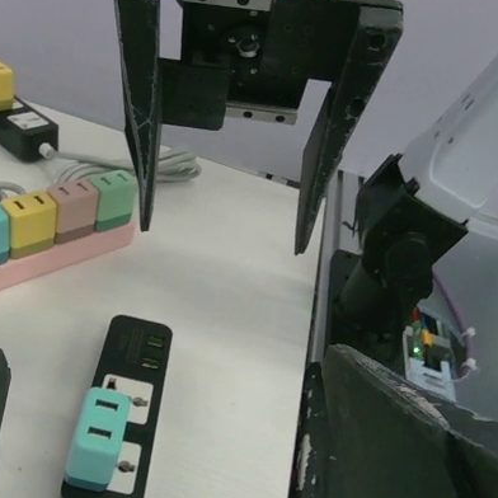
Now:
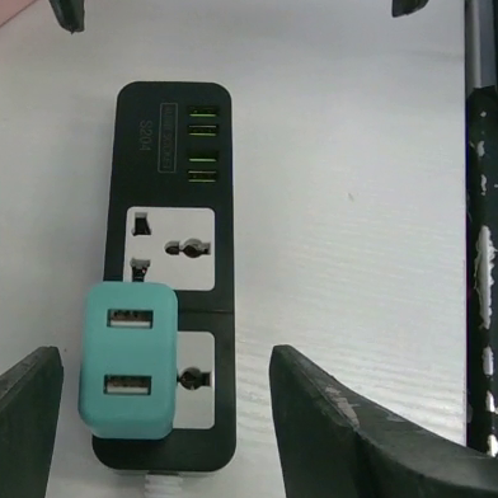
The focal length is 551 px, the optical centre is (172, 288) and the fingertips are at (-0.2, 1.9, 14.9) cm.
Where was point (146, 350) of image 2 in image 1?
[112, 419]
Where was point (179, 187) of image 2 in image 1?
[136, 370]
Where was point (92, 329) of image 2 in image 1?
[86, 406]
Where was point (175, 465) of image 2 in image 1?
out of view
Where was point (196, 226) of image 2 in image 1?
[142, 391]
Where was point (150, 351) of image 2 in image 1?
[114, 420]
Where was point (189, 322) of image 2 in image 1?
[130, 437]
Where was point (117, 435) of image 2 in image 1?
[80, 473]
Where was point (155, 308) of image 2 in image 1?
[120, 403]
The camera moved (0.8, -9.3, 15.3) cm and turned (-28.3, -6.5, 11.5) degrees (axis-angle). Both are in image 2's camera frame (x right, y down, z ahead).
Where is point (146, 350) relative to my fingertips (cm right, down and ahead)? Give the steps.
Match in image 1: (112, 419)
Lens distortion: small
With the camera's turn undone = (112, 419) rotated by (28.3, 6.5, -11.5) degrees = (175, 146)
Parallax in y = 146 - 350 = -204 px
Pixels from centre = 146 - 288 = -142 px
Depth = (focal length · move down - pixels from centre · move ahead) / parallax = (551 · (-9.3) - (-142) · 15.3) / (-204) = (-5124.3 - (-2172.6)) / (-204) = -2951.7 / (-204) = 14.5 cm
Right of the camera = (x - centre x) · depth / focal length = (146 - 172) · 14.5 / 551 = -0.7 cm
Down from the camera = (y - centre y) · depth / focal length = (350 - 288) · 14.5 / 551 = 1.6 cm
From the fingertips = (right, down, depth) - fingertips = (-0.7, 1.6, 14.5) - (-0.2, 1.9, 14.9) = (-0.5, -0.3, -0.4) cm
Between the fingers? yes
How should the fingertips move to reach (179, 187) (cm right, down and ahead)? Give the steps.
Match in image 1: (136, 370)
Lens distortion: small
With the camera's turn undone = (136, 370) rotated by (28.3, 6.5, -11.5) degrees = (188, 90)
Parallax in y = 90 - 187 = -97 px
Pixels from centre = 90 - 288 = -198 px
Depth = (focal length · move down - pixels from centre · move ahead) / parallax = (551 · (-9.3) - (-198) · 15.3) / (-97) = (-5124.3 - (-3029.4)) / (-97) = -2094.9 / (-97) = 21.6 cm
Right of the camera = (x - centre x) · depth / focal length = (179 - 172) · 21.6 / 551 = 0.3 cm
Down from the camera = (y - centre y) · depth / focal length = (187 - 288) · 21.6 / 551 = -4.0 cm
From the fingertips = (right, down, depth) - fingertips = (0.3, -4.0, 21.6) - (-0.2, 1.9, 14.9) = (0.5, -5.9, 6.7) cm
Between the fingers? no
